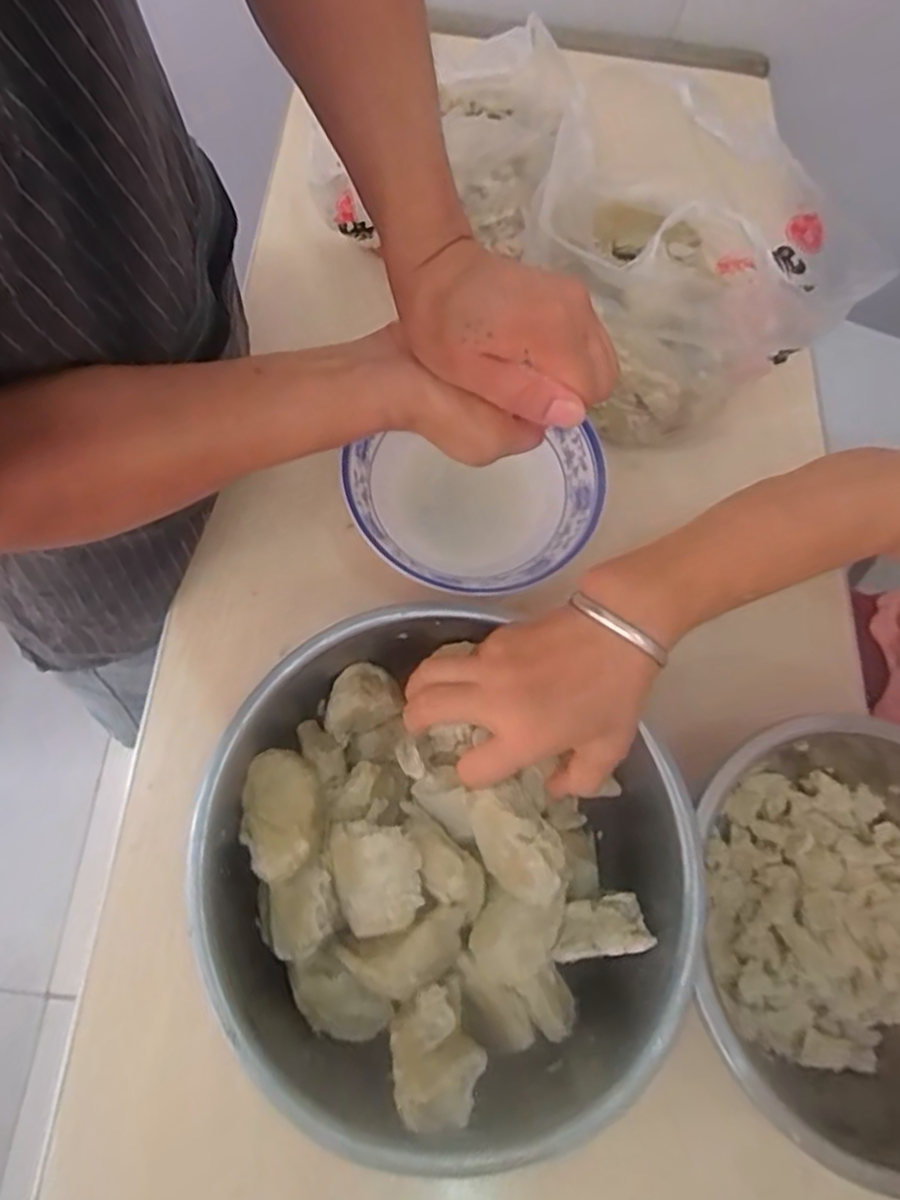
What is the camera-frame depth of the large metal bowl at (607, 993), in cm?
41.8
